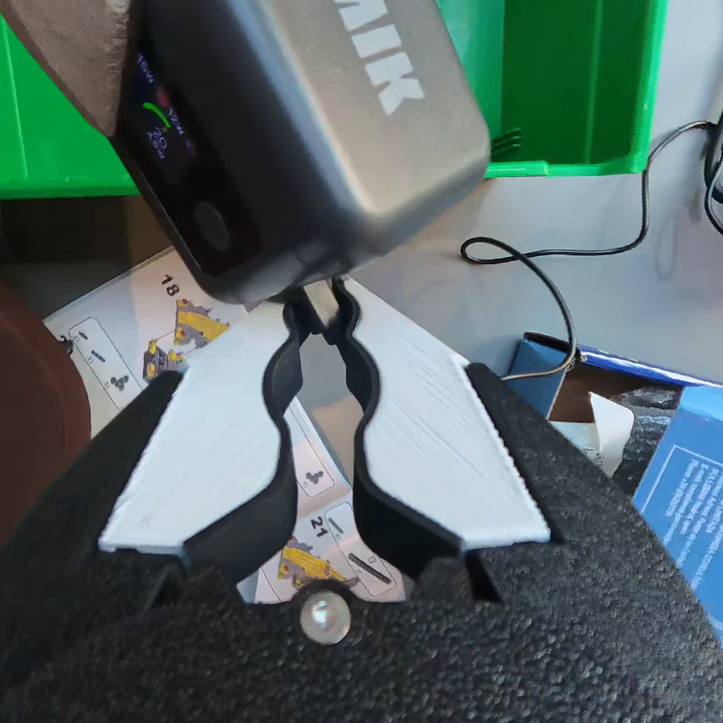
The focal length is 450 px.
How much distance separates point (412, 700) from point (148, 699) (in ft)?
0.086

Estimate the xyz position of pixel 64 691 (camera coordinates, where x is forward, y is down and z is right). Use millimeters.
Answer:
(46, 33, -30)

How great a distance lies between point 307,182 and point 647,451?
25.0 centimetres

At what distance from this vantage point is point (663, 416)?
0.847ft

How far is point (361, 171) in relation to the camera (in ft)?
0.207

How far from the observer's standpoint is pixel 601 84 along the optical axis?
0.578 ft

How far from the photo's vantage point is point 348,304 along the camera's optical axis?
12.2 centimetres

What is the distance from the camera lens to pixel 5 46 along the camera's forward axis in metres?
0.209

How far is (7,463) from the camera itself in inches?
6.53

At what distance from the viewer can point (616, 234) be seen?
276 millimetres

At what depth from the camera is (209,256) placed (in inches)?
3.34

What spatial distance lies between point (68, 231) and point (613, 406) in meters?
0.304

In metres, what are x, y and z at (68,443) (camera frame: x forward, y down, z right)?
(0.214, 0.039, -0.145)

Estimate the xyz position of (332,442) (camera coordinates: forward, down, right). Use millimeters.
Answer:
(288, 49, -21)

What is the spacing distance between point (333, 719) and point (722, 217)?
0.340 meters

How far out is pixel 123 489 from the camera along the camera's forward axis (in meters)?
0.069

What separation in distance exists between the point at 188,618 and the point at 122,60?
0.078 metres

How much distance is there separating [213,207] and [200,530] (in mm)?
52
